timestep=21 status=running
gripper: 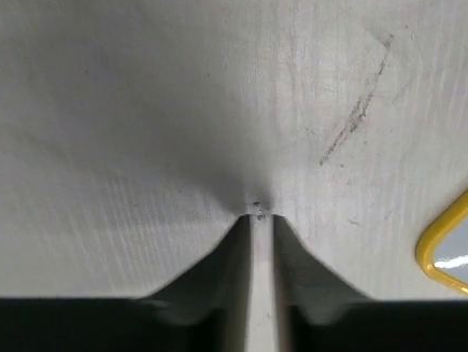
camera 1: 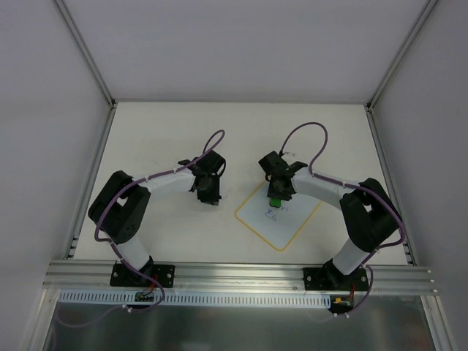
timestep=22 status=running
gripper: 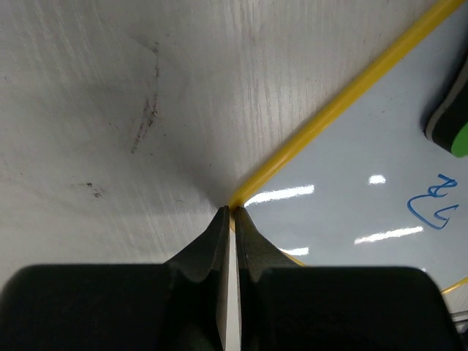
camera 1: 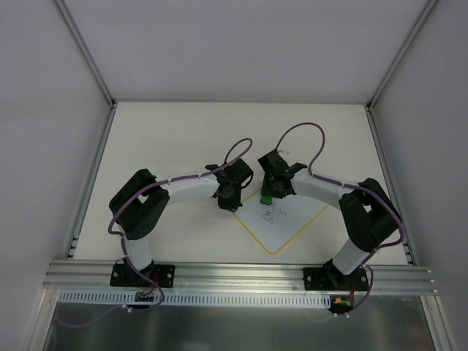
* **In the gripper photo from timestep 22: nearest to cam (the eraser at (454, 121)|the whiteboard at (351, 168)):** The eraser.
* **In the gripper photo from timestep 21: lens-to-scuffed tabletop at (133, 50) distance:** 11.7 cm.
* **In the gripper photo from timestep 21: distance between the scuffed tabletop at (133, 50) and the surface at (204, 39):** 2.0 cm.
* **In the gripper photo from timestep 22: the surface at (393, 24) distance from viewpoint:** 11.1 cm.
